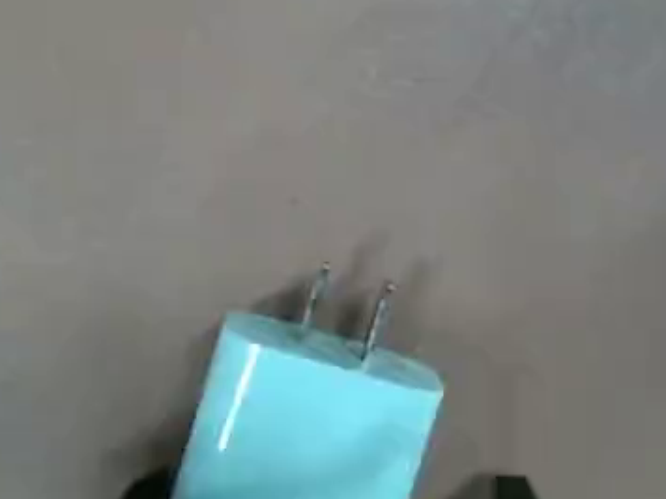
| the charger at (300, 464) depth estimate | 129 mm. |
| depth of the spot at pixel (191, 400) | 155 mm. |
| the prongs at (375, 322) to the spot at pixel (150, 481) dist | 56 mm. |
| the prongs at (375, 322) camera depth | 140 mm. |
